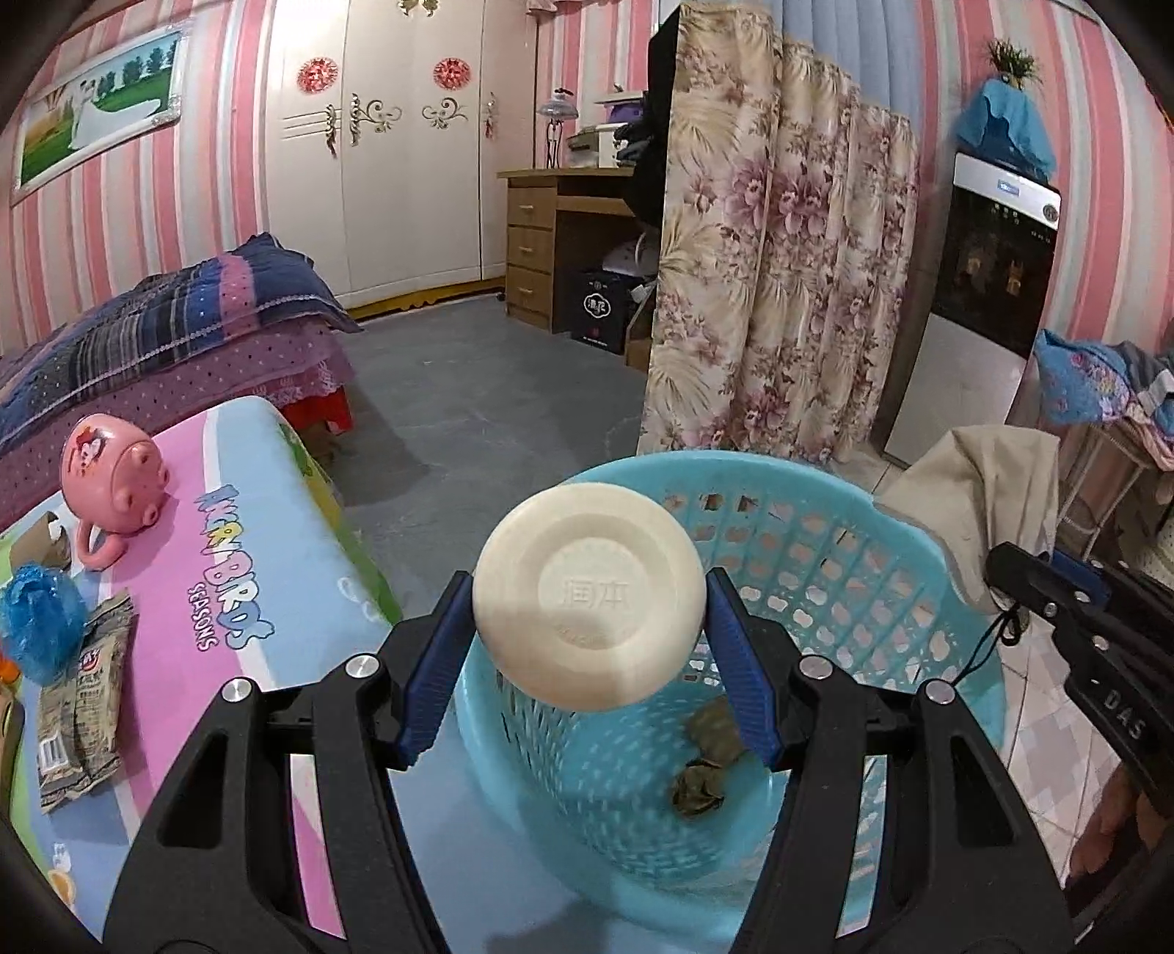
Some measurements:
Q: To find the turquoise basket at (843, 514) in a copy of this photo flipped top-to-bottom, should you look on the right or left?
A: Right.
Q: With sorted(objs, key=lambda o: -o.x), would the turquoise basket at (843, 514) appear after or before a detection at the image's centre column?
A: Before.
